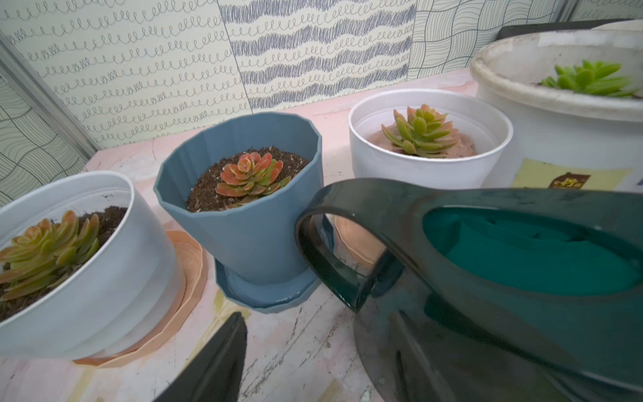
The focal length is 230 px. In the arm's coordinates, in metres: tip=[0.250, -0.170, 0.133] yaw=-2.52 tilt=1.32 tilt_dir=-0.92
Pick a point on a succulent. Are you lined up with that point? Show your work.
Succulent: at (50, 249)
Spot straight below the gripper: (336, 389)
Offset right in the image: about -0.192 m
Offset up in the image: about 0.060 m
Image right, in the arm's axes = (cos(yaw), sin(yaw)) = (cos(-2.52), sin(-2.52)) = (-0.813, -0.582)
Image up, in the arm's axes = (-sin(yaw), cos(yaw)) = (0.582, -0.813)
Move = offset right * image right + offset up * image up = -0.192 * (-0.813, -0.582) + 0.060 * (0.582, -0.813) = (0.191, 0.063) m
Target = tip + move = (0.250, -0.170) + (0.191, 0.063) = (0.441, -0.107) m
Distance to move = sqrt(0.191^2 + 0.063^2) = 0.201 m
Lined up (within 0.02 m)? 0.201 >= 0.02, so no
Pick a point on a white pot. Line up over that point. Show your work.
White pot: at (97, 314)
Spot straight below the gripper: (336, 389)
Offset right in the image: about -0.154 m
Offset up in the image: about 0.027 m
Image right, in the arm's axes = (cos(yaw), sin(yaw)) = (cos(-2.52), sin(-2.52)) = (-0.813, -0.582)
Image up, in the arm's axes = (-sin(yaw), cos(yaw)) = (0.582, -0.813)
Move = offset right * image right + offset up * image up = -0.154 * (-0.813, -0.582) + 0.027 * (0.582, -0.813) = (0.141, 0.068) m
Target = tip + move = (0.250, -0.170) + (0.141, 0.068) = (0.391, -0.102) m
Distance to move = sqrt(0.141^2 + 0.068^2) = 0.157 m
Lined up before the move (within 0.02 m)? 0.157 >= 0.02, so no
